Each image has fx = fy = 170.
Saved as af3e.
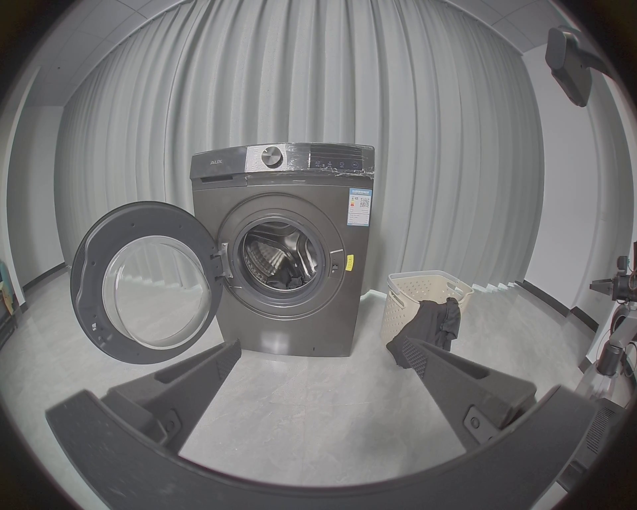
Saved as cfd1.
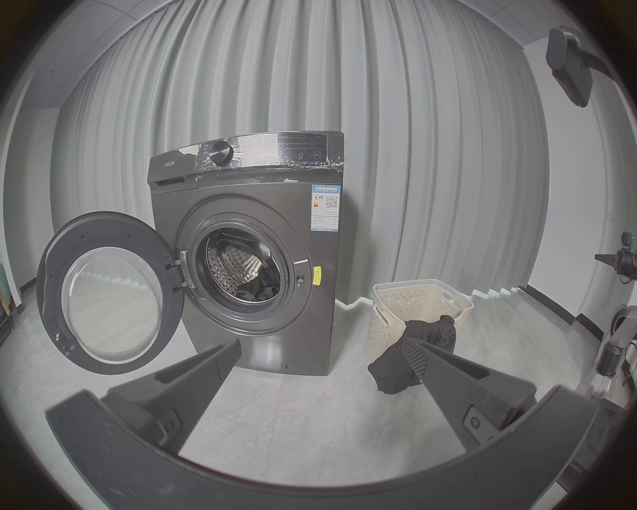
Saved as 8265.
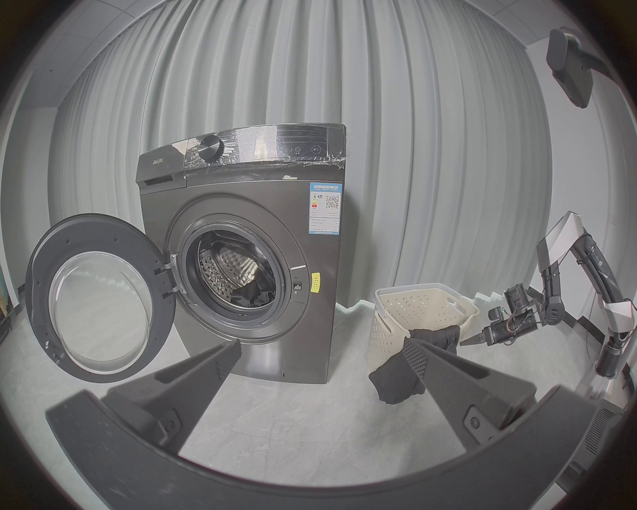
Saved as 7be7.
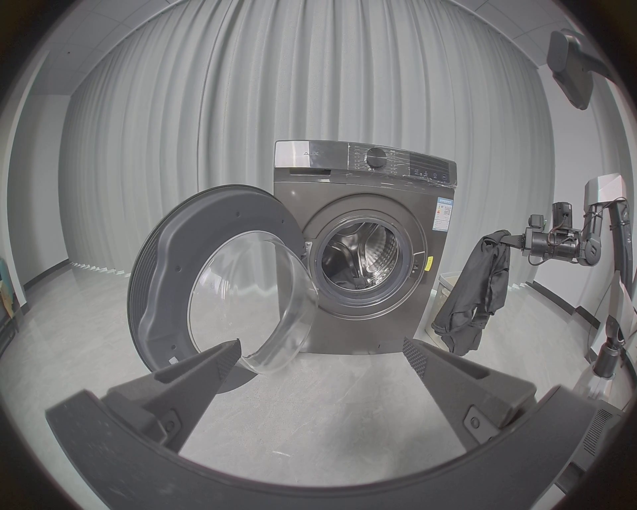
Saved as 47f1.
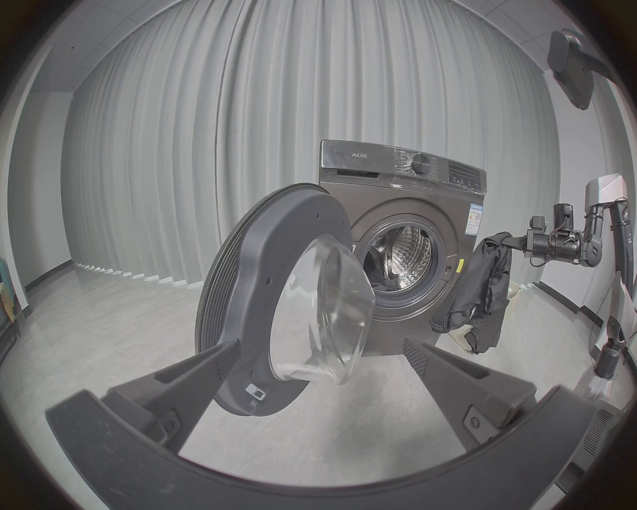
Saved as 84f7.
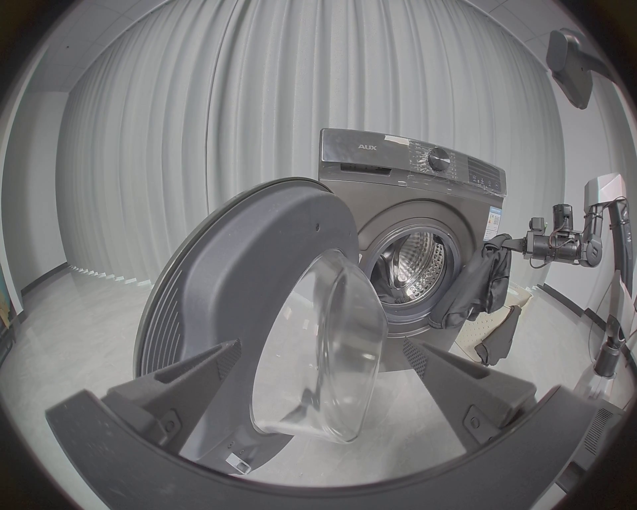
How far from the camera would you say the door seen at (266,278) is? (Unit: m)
around 0.121 m
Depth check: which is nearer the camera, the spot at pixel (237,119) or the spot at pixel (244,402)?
the spot at pixel (244,402)
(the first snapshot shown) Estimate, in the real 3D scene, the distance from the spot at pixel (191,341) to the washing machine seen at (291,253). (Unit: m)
around 0.581 m
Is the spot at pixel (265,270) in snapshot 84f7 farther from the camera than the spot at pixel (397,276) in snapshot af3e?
no
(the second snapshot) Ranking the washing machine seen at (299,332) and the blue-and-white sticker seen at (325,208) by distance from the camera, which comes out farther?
the washing machine
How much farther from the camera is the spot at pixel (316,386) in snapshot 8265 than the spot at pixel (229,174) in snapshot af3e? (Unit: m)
0.124 m
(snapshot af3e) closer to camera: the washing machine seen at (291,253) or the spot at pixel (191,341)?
the spot at pixel (191,341)
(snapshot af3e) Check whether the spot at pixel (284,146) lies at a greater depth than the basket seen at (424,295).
no
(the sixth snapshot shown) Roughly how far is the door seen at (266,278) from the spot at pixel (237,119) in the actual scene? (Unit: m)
around 1.051 m
